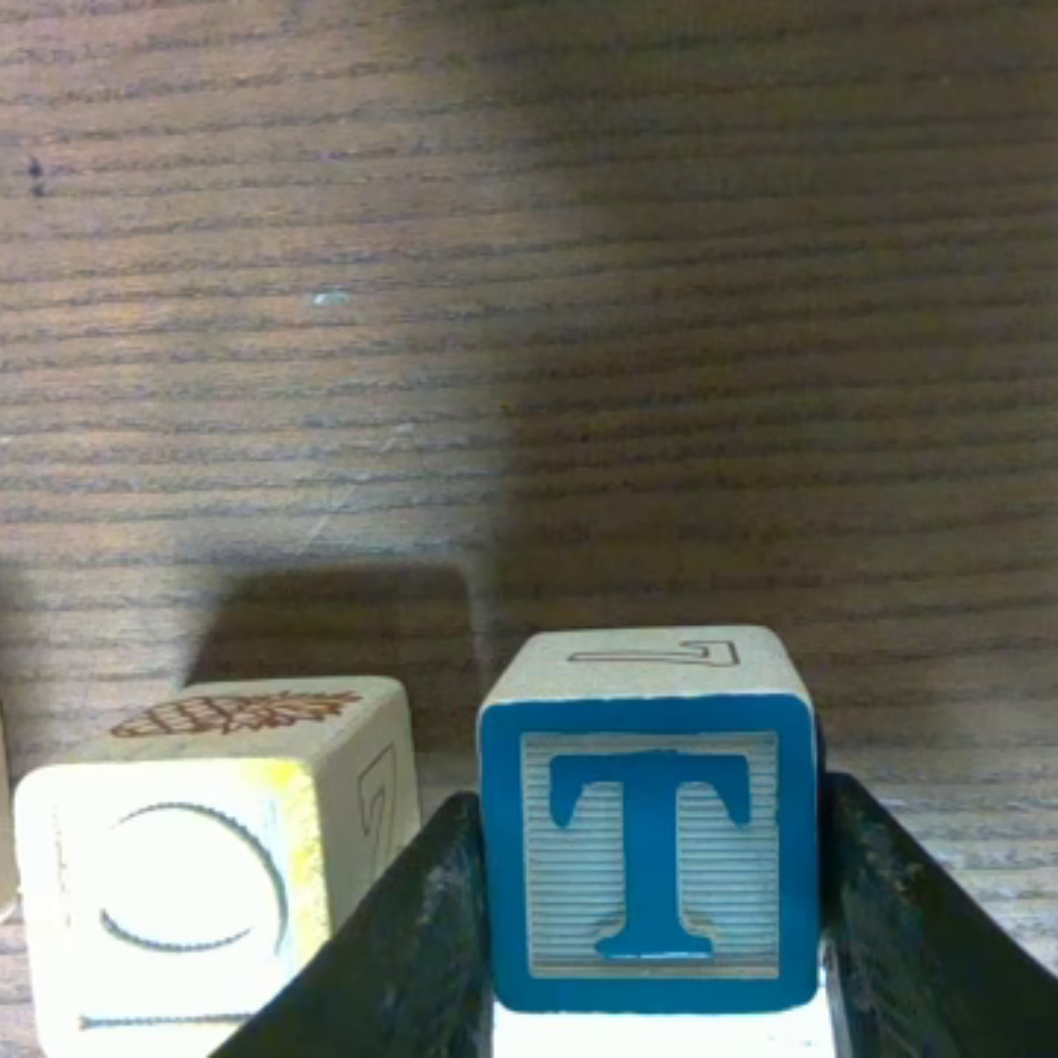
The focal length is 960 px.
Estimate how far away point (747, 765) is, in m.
0.08
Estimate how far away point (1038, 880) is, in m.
0.11
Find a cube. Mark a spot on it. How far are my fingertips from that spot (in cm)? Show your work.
Where the fingertips would meet: pixel (629, 875), depth ≈ 9.5 cm
Cube: pixel (645, 721), depth ≈ 8.2 cm
Forward = object depth - fingertip depth = 8.2 - 9.5 = -1.3 cm
Right of the fingertips ≈ 0.1 cm
Down from the fingertips ≈ -1.8 cm
Distance = √(forward² + right² + down²) = √((-1.3)² + 0.1² + (-1.8)²) = 2.2 cm
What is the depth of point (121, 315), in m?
0.11
